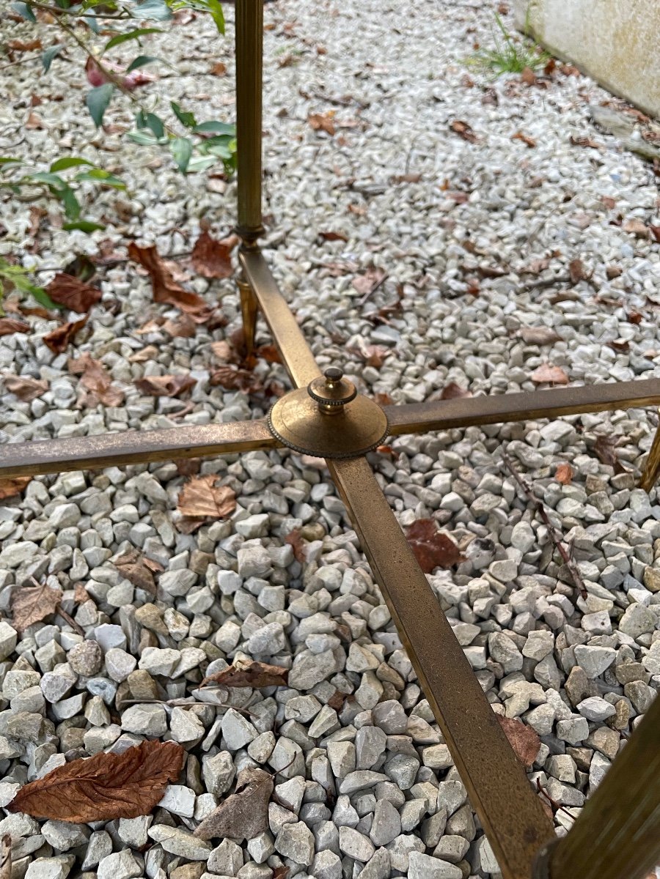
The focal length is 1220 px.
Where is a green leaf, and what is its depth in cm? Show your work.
Pixel: (129, 36)
Opposite edges: (103, 47), (158, 27)
Size in pixels = √((158 - 103)² + (47 - 27)²) = 59 px
Real size ≈ 5.1 cm
Distance from the camera = focal length × real size / size in pixels = 1220 × 5.1 / 59 = 105.5 cm
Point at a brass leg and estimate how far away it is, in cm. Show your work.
Pixel: (247, 313)
Opposite edges: (241, 272), (251, 353)
Size in pixels = √((251 - 241)² + (353 - 272)²) = 82 px
Real size ≈ 7.2 cm
Distance from the camera = focal length × real size / size in pixels = 1220 × 7.2 / 82 = 107.1 cm
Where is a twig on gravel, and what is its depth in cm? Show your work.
Pixel: (549, 526)
Opposite edges: (503, 452), (586, 596)
Size in pixels = √((586 - 503)² + (596 - 452)²) = 166 px
Real size ≈ 12.8 cm
Distance from the camera = focal length × real size / size in pixels = 1220 × 12.8 / 166 = 94.1 cm
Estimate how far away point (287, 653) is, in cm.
84.7
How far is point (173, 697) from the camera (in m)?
0.822
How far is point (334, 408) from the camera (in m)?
0.895
